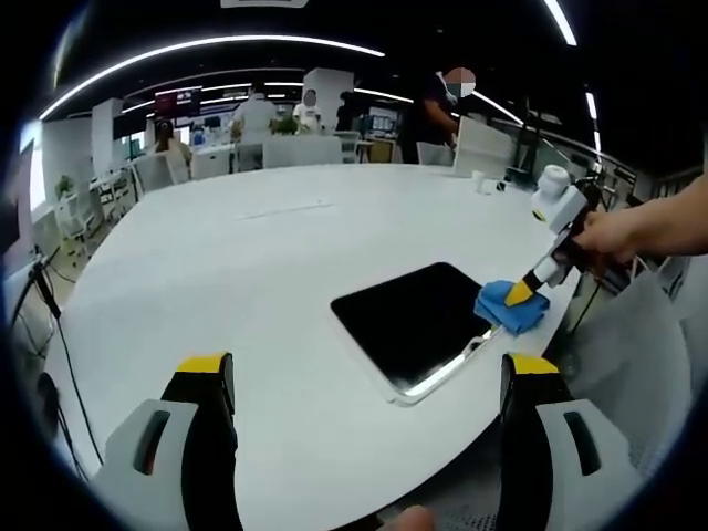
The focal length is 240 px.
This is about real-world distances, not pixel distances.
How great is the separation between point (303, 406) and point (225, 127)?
5.443 metres

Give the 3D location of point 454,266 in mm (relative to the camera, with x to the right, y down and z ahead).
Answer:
(171, 6, 415)

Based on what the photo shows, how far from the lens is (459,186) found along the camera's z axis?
3.537 ft

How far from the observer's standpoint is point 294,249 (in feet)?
1.411

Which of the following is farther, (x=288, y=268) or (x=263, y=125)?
(x=263, y=125)

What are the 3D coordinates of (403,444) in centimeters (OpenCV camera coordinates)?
(3.6, 15.9, 15.9)

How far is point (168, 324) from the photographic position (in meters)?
0.232

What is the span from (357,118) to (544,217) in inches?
183.73

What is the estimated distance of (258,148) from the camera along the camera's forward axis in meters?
2.169

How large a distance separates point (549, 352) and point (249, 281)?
0.462m

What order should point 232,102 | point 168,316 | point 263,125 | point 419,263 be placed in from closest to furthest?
1. point 168,316
2. point 419,263
3. point 263,125
4. point 232,102

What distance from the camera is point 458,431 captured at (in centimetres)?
16.5

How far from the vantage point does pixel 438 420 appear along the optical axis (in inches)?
6.99

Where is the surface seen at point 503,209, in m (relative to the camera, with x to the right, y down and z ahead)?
(0.594, -0.224, 0.840)

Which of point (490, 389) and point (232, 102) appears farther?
point (232, 102)

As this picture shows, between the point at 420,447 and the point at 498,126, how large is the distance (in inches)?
224.21

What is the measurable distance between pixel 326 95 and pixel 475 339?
5.294 m

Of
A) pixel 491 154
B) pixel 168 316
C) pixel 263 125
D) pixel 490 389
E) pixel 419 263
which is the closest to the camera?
pixel 490 389

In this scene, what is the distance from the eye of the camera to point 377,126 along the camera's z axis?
14.569 feet

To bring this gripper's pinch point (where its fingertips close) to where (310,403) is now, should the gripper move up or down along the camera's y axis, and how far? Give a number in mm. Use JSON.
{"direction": "down", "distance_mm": 81}

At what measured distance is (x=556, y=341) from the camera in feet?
0.827

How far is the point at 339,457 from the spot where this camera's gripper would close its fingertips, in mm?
115

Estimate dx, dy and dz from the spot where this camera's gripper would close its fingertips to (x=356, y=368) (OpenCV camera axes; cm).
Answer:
(-0.4, 6.0, 10.4)

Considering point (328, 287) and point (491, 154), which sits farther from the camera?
point (491, 154)

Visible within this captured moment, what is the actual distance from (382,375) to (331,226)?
381 millimetres

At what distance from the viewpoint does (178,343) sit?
0.213 meters

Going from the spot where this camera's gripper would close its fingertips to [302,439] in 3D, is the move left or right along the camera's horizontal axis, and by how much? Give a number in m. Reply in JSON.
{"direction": "left", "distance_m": 0.049}
